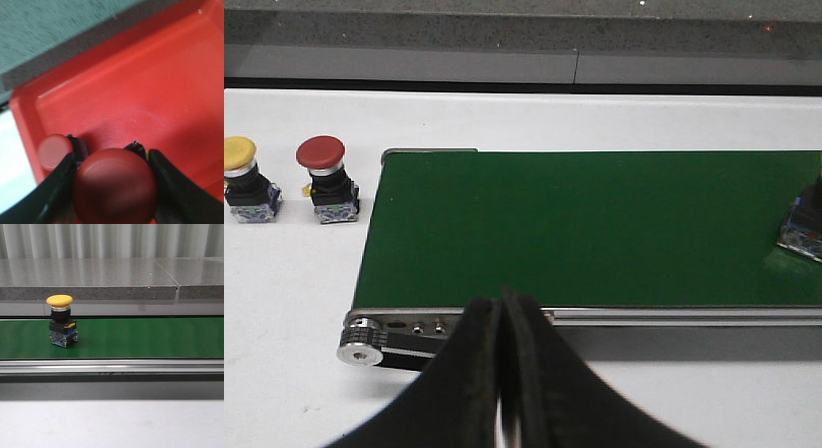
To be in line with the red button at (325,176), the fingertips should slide 14 centimetres to the left.
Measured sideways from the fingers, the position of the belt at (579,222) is 6 centimetres to the right.
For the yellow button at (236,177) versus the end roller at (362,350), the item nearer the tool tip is the end roller.
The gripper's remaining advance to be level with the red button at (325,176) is 30 centimetres.
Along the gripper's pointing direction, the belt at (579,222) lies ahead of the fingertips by 24 centimetres.
